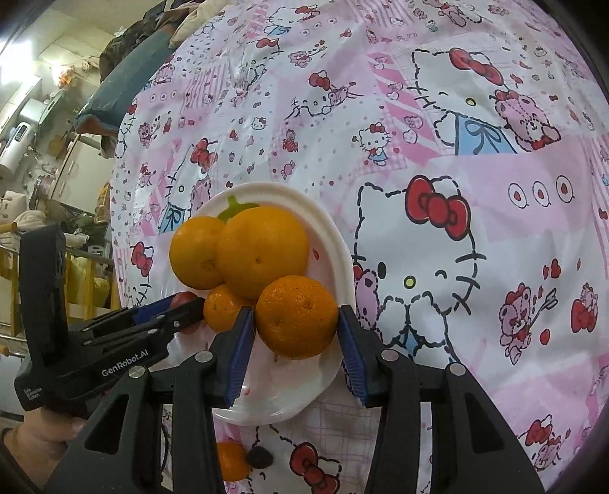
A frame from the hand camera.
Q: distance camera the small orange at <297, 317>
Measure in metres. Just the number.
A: 0.106
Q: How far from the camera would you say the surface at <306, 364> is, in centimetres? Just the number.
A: 14.4
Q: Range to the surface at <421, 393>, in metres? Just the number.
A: 0.062
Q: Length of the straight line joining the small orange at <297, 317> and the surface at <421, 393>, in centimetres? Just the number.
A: 6.4
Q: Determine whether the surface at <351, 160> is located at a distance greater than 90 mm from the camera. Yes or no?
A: Yes.
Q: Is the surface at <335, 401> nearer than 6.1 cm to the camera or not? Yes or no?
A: No.
